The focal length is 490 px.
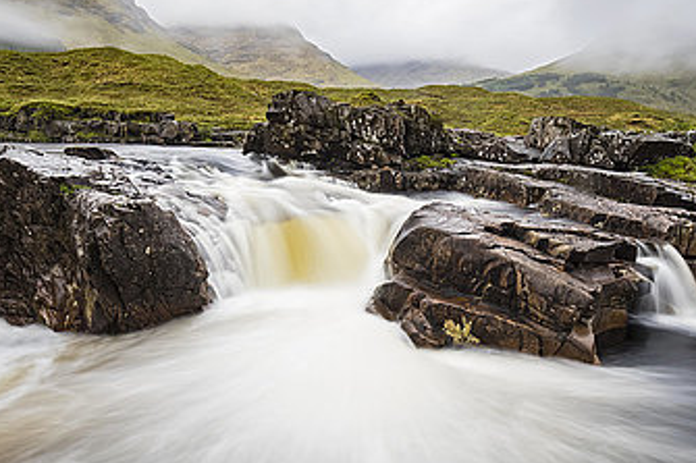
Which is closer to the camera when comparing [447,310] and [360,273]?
[447,310]

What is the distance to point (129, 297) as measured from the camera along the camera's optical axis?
810 cm

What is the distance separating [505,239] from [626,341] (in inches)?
102

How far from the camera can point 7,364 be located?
7.27 m

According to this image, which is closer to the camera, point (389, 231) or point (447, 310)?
point (447, 310)

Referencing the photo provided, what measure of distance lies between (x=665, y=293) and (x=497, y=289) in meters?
4.45

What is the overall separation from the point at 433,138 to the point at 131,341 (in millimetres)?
19188

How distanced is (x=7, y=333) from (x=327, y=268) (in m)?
6.08

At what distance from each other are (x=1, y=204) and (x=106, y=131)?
3885 cm

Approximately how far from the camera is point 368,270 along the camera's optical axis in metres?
11.4

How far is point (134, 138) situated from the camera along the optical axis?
41.2 m

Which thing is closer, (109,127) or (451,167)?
(451,167)

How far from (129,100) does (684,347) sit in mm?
82811

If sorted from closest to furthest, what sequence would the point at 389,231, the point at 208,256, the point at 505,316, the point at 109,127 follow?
the point at 505,316
the point at 208,256
the point at 389,231
the point at 109,127

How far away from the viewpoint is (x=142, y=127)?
140 feet

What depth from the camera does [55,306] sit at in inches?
321

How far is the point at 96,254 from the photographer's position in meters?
7.71

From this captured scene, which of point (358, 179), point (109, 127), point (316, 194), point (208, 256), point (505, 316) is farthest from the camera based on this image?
point (109, 127)

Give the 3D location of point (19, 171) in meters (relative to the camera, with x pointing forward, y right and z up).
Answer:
(8.27, -5.59, 1.06)

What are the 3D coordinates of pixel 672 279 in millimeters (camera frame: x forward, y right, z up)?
(10004, 6615, -934)

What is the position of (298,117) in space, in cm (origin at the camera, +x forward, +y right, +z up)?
(2253, -232, 542)

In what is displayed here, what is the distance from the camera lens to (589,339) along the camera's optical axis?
745 centimetres

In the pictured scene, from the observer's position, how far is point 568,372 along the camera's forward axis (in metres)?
7.12
